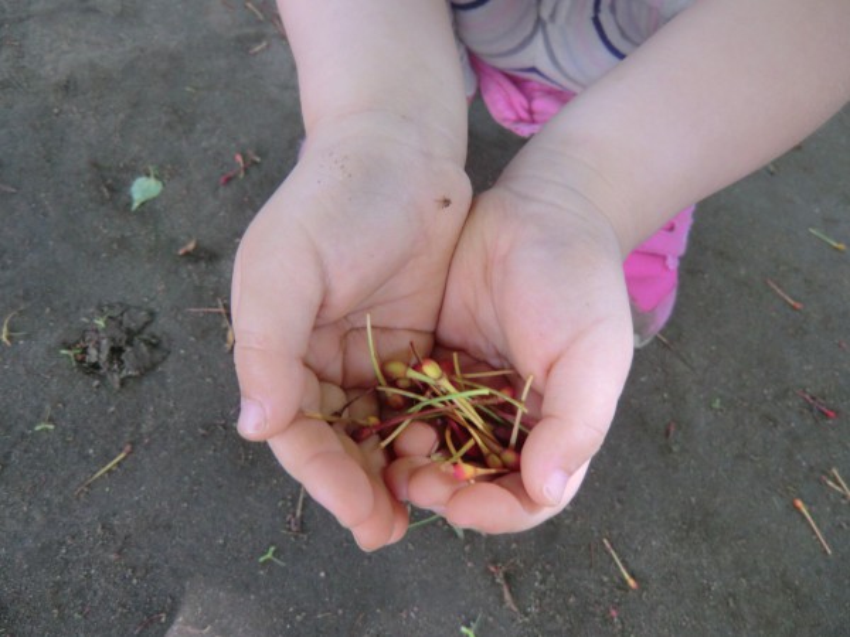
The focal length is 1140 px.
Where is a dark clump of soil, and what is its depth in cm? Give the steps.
Location: (118, 344)
Endpoints: (68, 354), (157, 336)
Span in the image = √((157 − 68)² + (354 − 336)²) = 91 px
True span ≈ 2.7 cm
Distance from the camera = focal length × true span ÷ span in the image = 1140 × 2.7 ÷ 91 = 33.8 cm
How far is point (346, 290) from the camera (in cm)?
25.3
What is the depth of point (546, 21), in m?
0.35
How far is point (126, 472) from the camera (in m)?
0.32
